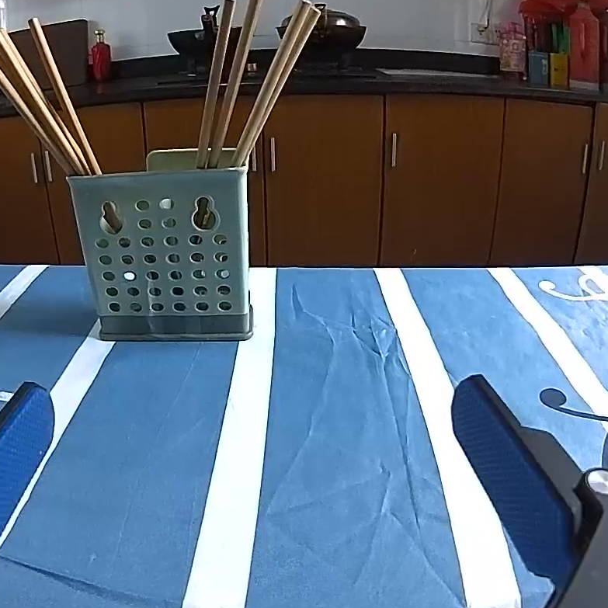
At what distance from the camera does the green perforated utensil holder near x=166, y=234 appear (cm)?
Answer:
34.5cm
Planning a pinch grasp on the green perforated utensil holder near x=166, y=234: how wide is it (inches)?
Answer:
5.0in
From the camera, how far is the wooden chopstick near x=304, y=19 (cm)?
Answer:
26.9cm
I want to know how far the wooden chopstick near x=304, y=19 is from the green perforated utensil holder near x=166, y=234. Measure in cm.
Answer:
17.7cm
